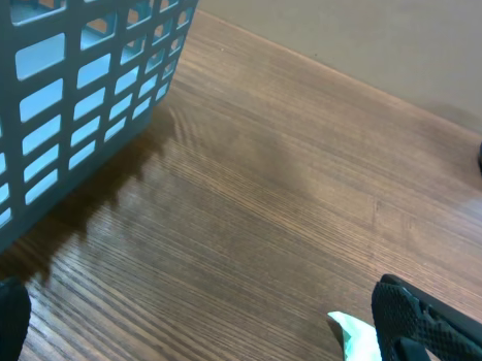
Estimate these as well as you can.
Give the lateral move that would center the gripper on the basket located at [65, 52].
(a) right by 6.0 cm (b) left by 6.0 cm
(b) left by 6.0 cm

how far ahead along the gripper direction is the basket
(a) 1.6 cm (b) 8.5 cm (c) 4.9 cm (d) 2.8 cm
(b) 8.5 cm

